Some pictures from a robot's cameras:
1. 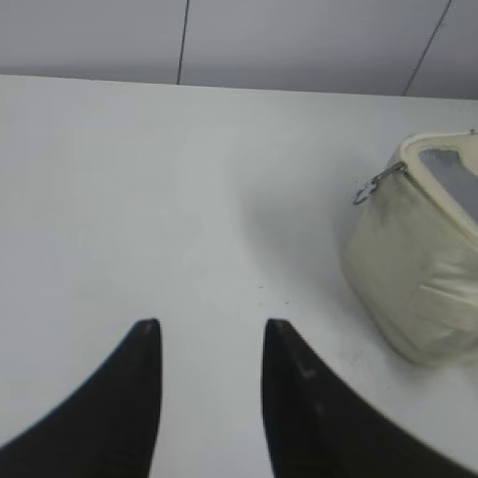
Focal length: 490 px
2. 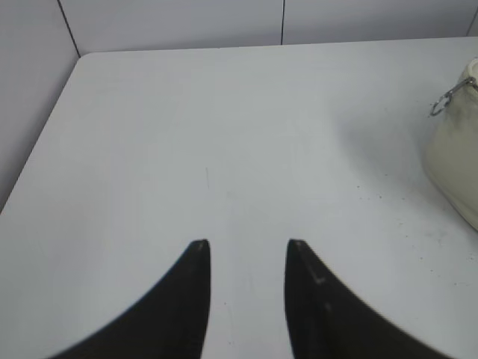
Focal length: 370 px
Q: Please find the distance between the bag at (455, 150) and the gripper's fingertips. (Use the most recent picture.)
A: Looks like 36.6 centimeters.
